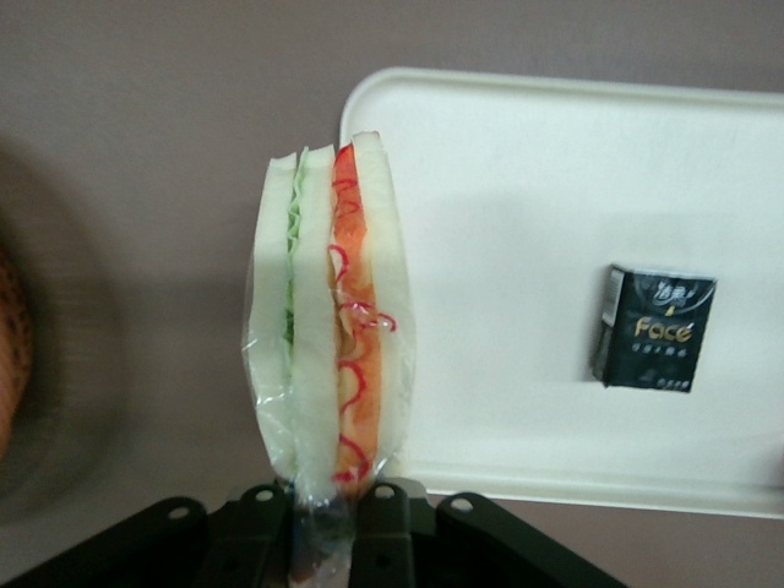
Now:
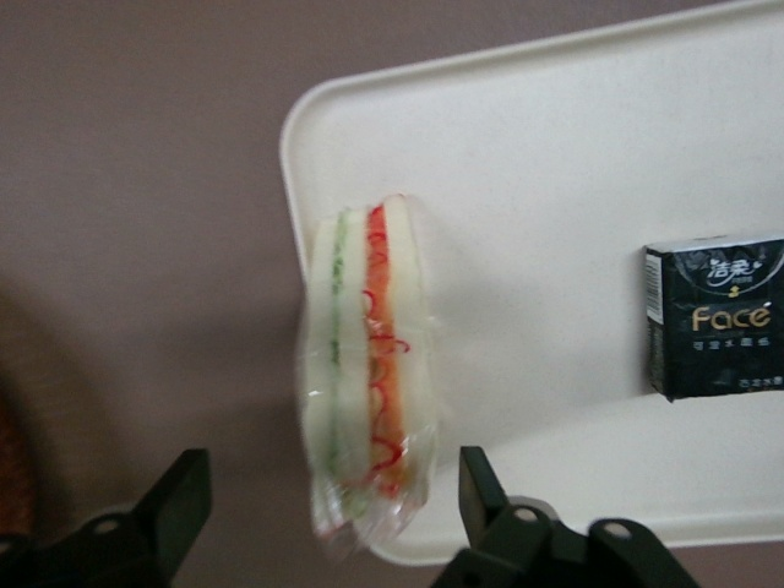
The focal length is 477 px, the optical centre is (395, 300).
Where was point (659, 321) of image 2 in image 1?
[611, 324]
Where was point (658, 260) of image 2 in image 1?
[621, 275]
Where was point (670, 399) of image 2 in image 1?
[605, 386]
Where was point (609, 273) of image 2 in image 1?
[581, 279]
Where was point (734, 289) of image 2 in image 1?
[670, 309]
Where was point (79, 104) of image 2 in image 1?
[165, 28]
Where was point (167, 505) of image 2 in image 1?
on the gripper
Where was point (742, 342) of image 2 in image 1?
[667, 350]
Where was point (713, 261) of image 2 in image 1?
[661, 285]
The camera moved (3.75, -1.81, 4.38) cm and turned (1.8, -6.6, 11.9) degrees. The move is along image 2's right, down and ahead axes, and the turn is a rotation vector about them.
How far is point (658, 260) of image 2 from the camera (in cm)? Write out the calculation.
In image 1: (621, 275)
Lens distortion: small
Corrected for the turn = (621, 275) rotated by (-1.8, 6.6, -11.9) degrees = (682, 234)
Disparity in y = 234 − 260 = -26 px
Pixels from centre = 234 − 300 = -66 px
Depth = (focal length × move down − pixels from centre × move ahead) / disparity = (477 × (-1.81) − (-66) × 4.38) / (-26) = (-863.37 − (-289.08)) / (-26) = -574.29 / (-26) = 22.1 cm
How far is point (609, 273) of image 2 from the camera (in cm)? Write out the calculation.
In image 1: (581, 279)
Lens distortion: small
Corrected for the turn = (581, 279) rotated by (-1.8, 6.6, -11.9) degrees = (639, 247)
Disparity in x = 639 − 609 = 30 px
Pixels from centre = 639 − 395 = 244 px
Depth = (focal length × move right − pixels from centre × move ahead) / disparity = (477 × 3.75 − 244 × 4.38) / 30 = (1788.75 − 1068.72) / 30 = 720.03 / 30 = 24.0 cm
